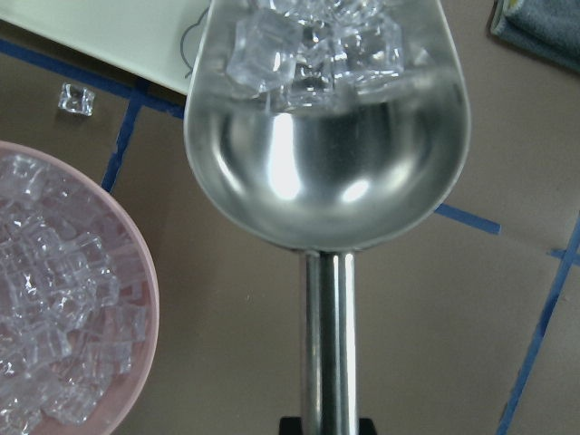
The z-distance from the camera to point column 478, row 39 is 0.355 metres.
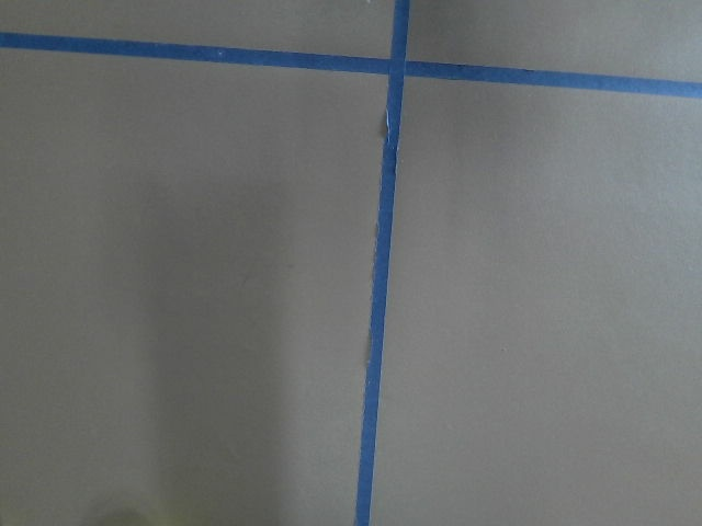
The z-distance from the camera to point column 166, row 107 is 0.342 metres.
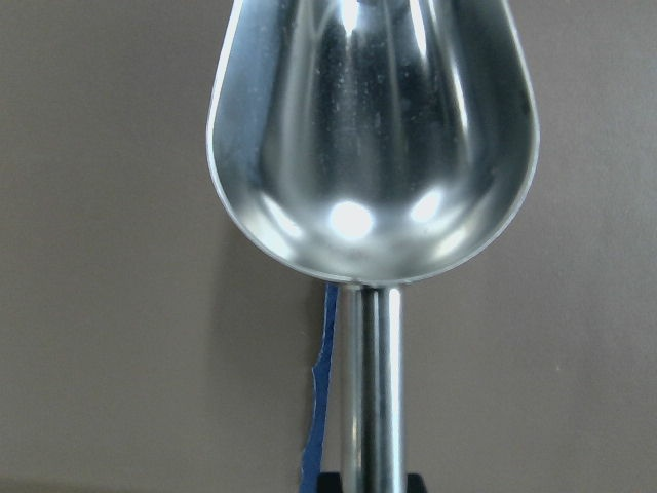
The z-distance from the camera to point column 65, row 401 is 0.254 metres.
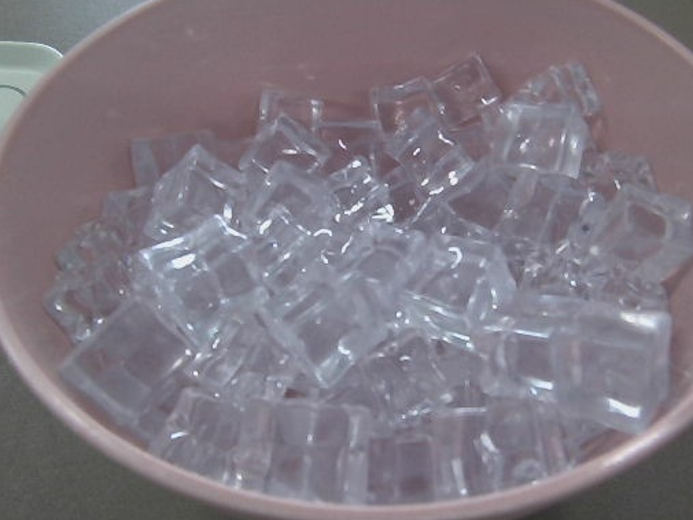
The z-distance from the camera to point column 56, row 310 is 0.167 metres.
